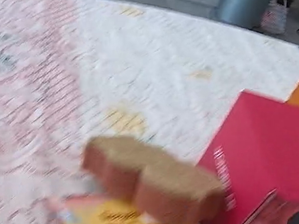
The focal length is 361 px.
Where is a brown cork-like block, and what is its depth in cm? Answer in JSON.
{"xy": [151, 179], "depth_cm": 27.1}
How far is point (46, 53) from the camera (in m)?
0.461
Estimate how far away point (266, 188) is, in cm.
23.7
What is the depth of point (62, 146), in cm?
36.5
